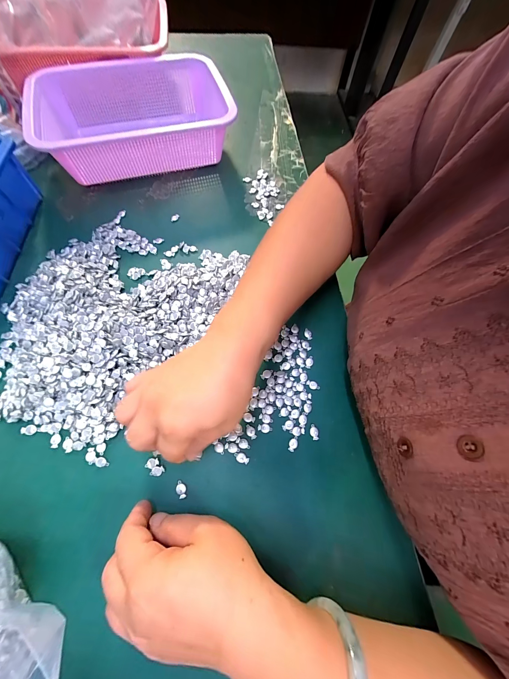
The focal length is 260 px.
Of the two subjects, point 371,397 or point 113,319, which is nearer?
point 371,397

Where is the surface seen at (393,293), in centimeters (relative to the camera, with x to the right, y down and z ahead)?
(10.7, -3.5, 20.2)

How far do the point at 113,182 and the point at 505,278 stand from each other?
0.465 metres

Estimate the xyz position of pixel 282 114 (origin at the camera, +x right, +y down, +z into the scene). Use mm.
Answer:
(52, -414, 481)

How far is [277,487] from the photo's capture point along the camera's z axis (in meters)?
0.236

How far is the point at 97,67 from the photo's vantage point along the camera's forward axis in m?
0.386

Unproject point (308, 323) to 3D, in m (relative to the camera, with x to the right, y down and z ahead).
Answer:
(0.063, -0.018, 0.305)

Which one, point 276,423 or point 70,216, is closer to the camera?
point 276,423

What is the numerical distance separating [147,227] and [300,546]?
0.394 meters

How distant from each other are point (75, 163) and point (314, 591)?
52.4 cm

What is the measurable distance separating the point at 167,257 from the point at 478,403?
0.337 m

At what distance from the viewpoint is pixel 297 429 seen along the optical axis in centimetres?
25.6

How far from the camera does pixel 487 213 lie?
0.500ft

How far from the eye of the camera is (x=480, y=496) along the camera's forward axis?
14.3cm

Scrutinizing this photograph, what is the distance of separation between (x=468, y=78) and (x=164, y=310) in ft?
0.965

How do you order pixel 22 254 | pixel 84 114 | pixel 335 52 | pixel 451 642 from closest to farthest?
pixel 451 642, pixel 22 254, pixel 84 114, pixel 335 52

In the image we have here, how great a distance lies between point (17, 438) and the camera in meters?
0.245

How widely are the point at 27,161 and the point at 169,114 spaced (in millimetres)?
233

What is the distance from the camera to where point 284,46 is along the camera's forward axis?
5.314 feet

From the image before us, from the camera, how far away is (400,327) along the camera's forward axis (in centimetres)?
19.2

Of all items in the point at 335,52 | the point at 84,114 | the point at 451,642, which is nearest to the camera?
the point at 451,642

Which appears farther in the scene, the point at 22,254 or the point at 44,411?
the point at 22,254

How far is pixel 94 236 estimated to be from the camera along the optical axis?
335 mm
